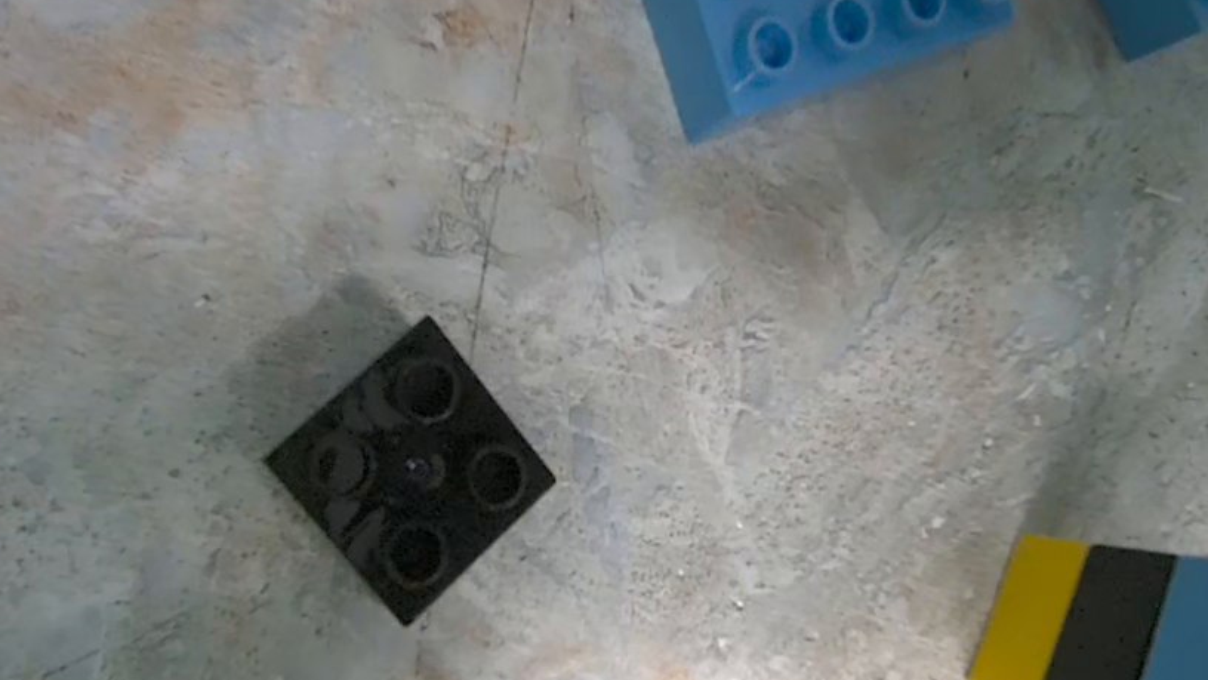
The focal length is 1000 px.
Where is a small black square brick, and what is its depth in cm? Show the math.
Position in the image: (413, 471)
Edge pixels: (333, 541), (495, 403)
Span in pixels = √((495 − 333)² + (541 − 403)²) = 213 px
Real span ≈ 3.1 cm
Distance from the camera = focal length × real span ÷ span in pixels = 1000 × 3.1 ÷ 213 = 14.6 cm
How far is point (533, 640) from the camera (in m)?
0.175
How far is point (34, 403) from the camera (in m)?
0.151
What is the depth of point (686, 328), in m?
0.185
